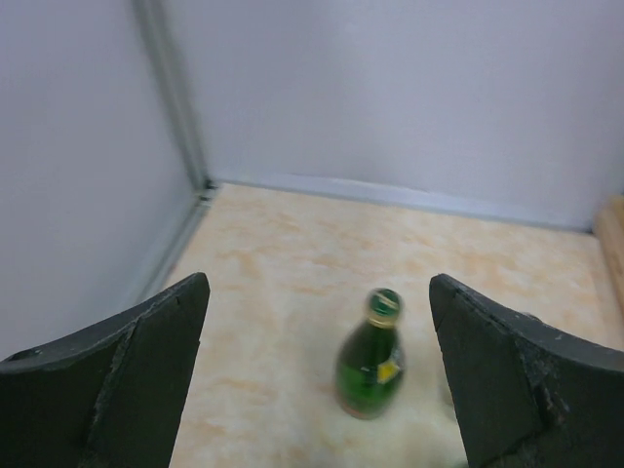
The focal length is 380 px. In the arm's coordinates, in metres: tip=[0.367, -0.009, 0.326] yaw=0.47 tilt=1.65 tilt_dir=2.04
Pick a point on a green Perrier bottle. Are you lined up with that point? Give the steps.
Green Perrier bottle: at (369, 365)
Spot straight below the gripper: below the picture
Error right in the picture ≈ 0.041 m
Error up in the picture ≈ 0.055 m
Picture right, in the arm's axes = (cos(yaw), sin(yaw)) = (cos(0.47), sin(0.47)) = (0.892, 0.453)
Picture up, in the arm's axes = (-sin(yaw), cos(yaw)) = (-0.453, 0.892)
Move = error right × picture right + error up × picture up = 0.041 × (0.892, 0.453) + 0.055 × (-0.453, 0.892) = (0.012, 0.068) m
Goal = tip + move = (0.367, -0.009) + (0.012, 0.068) = (0.379, 0.059) m
Distance to move = √(0.012² + 0.068²) = 0.069 m
Lined up (within 0.02 m)? 0.069 ≥ 0.02, so no
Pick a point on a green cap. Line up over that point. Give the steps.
Green cap: at (384, 306)
Spot straight below the gripper: below the picture
Error right in the picture ≈ 0.048 m
Error up in the picture ≈ 0.070 m
Picture right, in the arm's axes = (cos(yaw), sin(yaw)) = (cos(0.47), sin(0.47)) = (0.892, 0.453)
Picture up, in the arm's axes = (-sin(yaw), cos(yaw)) = (-0.453, 0.892)
Move = error right × picture right + error up × picture up = 0.048 × (0.892, 0.453) + 0.070 × (-0.453, 0.892) = (0.011, 0.084) m
Goal = tip + move = (0.367, -0.009) + (0.011, 0.084) = (0.378, 0.075) m
Distance to move = √(0.011² + 0.084²) = 0.085 m
Lined up already (within 0.02 m)? 0.085 ≥ 0.02, so no
